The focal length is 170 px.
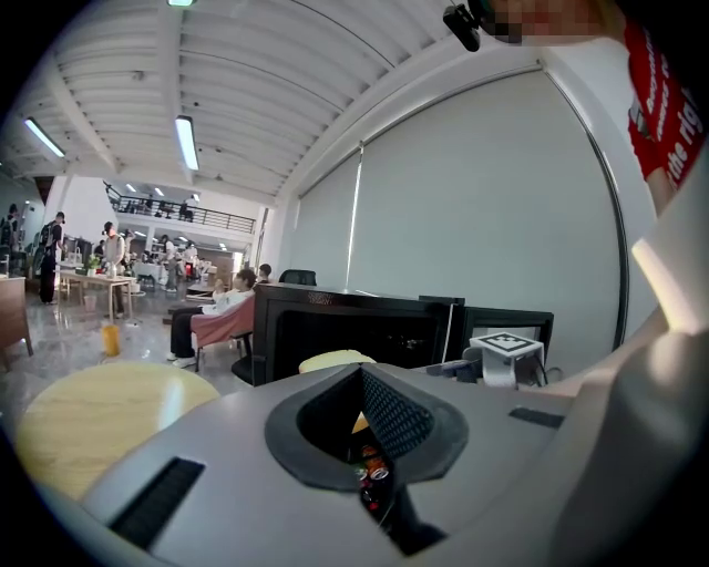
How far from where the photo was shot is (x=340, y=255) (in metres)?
1.661

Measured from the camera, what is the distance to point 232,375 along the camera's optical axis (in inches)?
53.72

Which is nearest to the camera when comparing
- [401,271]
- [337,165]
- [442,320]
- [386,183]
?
[442,320]

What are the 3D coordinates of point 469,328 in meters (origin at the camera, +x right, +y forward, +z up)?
(0.221, 0.287, -0.093)

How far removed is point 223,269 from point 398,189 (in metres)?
4.083

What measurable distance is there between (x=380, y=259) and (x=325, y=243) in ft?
3.021

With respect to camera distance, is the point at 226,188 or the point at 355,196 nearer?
the point at 355,196

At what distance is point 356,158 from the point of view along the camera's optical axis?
5.249 ft

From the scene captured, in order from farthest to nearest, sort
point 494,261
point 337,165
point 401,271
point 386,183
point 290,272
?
point 337,165 > point 290,272 > point 386,183 > point 401,271 > point 494,261

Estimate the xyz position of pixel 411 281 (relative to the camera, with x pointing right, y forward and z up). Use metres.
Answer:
(0.349, 1.031, -0.004)

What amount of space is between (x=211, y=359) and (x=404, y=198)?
8.558 feet

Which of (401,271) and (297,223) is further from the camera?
(297,223)

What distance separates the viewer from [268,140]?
1.731 meters

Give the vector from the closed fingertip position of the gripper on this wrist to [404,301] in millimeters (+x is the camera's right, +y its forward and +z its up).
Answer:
(82, 194, 15)

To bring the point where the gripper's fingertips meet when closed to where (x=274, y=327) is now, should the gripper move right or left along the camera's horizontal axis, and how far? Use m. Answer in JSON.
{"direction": "left", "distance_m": 0.130}

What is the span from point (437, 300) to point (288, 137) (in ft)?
8.649

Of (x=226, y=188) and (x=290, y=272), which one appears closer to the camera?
(x=290, y=272)

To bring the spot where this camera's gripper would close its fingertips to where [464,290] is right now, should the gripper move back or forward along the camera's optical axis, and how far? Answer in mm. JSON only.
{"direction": "forward", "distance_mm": 667}

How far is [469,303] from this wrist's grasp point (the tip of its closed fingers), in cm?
85.6

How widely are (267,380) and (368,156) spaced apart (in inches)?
73.90

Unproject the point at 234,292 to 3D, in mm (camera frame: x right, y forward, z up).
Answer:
(-1391, 1661, -134)

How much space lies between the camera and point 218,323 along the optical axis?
4.571 feet

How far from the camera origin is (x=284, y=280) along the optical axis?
1427 mm

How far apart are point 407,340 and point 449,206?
854 millimetres

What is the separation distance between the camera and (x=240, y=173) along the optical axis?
2420 mm

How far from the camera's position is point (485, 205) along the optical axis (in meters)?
0.695

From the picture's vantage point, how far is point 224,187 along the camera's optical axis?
2.641m
